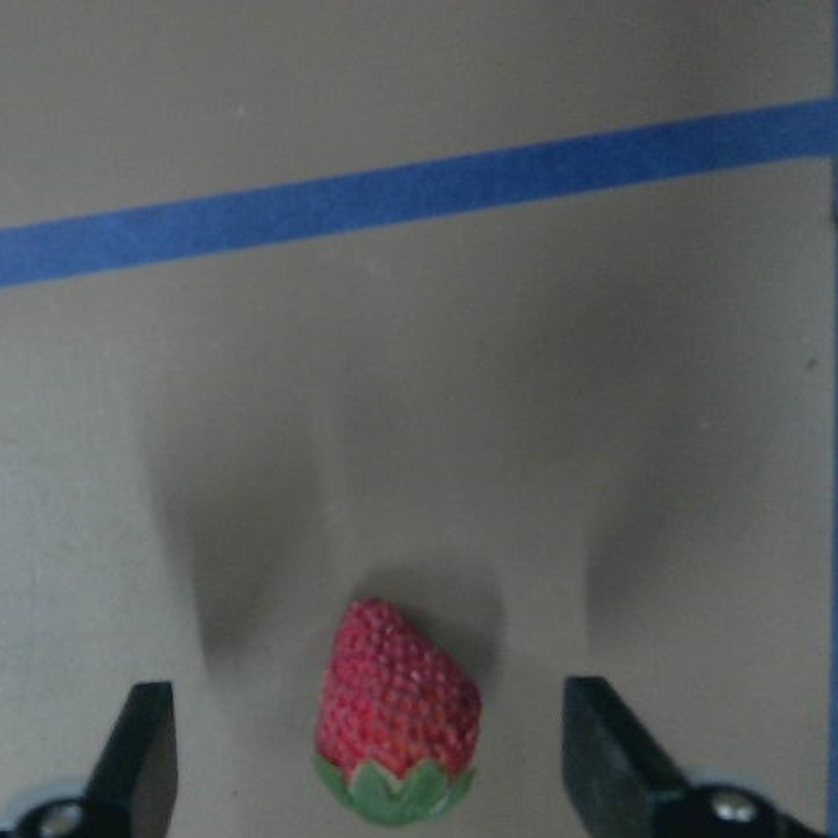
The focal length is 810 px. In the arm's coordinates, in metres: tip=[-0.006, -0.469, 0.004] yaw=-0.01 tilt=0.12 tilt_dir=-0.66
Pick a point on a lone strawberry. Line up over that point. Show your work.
Lone strawberry: pixel (400, 706)
Where the gripper would land: (366, 713)
Offset right in the image ≈ 0.004 m
Offset up in the image ≈ 0.009 m
Image right, in the arm's axes = (cos(yaw), sin(yaw)) = (cos(-0.01), sin(-0.01)) = (1.000, -0.010)
Image up, in the arm's axes = (-sin(yaw), cos(yaw)) = (0.010, 1.000)
Move = offset right · image right + offset up · image up = 0.004 · (1.000, -0.010) + 0.009 · (0.010, 1.000) = (0.004, 0.009) m
Target = tip + move = (-0.006, -0.469) + (0.004, 0.009) = (-0.002, -0.460) m
Length of the move = √(0.004² + 0.009²) = 0.010 m
Lined up already (within 0.02 m)? 0.010 < 0.02, so yes
